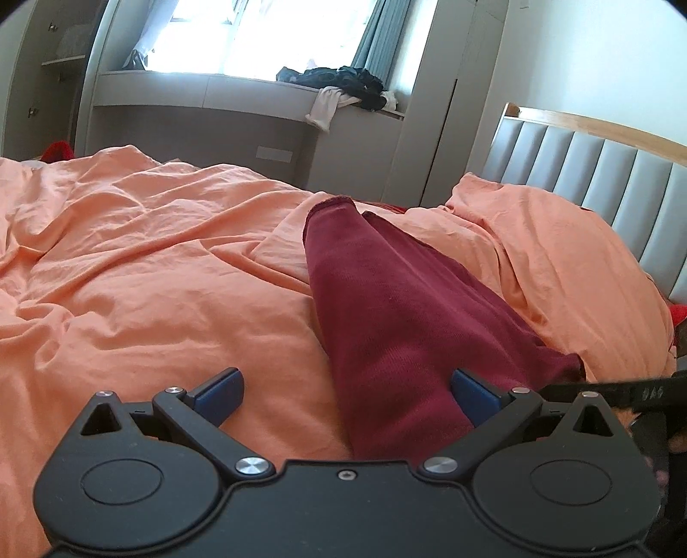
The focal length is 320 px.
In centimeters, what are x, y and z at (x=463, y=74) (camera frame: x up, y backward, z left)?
(145.9, -161.7, -72.7)

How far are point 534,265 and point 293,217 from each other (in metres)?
0.43

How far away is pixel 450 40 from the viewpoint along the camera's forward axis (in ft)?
4.84

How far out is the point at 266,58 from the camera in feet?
5.95

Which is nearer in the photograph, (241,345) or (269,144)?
(241,345)

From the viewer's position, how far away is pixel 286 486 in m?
0.06

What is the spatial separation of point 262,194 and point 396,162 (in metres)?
1.52

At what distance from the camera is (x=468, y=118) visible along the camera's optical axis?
178.3 cm

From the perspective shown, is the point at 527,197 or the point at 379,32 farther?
the point at 379,32

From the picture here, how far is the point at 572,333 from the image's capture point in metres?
0.37

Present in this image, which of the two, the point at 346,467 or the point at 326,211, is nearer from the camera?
the point at 346,467

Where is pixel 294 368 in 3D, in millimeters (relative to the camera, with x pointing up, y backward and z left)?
(-37, -167, 30)

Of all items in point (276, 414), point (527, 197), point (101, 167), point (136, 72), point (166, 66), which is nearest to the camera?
point (276, 414)

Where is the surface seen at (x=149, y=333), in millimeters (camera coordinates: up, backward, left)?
(-19, -152, 112)

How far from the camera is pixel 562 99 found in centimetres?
118.9

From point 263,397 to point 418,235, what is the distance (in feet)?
1.22

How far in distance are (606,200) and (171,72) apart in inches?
82.21

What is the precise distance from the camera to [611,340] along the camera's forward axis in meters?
0.35

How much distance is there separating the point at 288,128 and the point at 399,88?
800 mm

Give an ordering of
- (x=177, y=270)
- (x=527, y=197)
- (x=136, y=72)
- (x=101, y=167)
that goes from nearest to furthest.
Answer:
(x=177, y=270) → (x=101, y=167) → (x=527, y=197) → (x=136, y=72)

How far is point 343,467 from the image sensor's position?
61mm

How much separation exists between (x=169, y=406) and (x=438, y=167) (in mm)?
2131

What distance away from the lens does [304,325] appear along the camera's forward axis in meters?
0.20
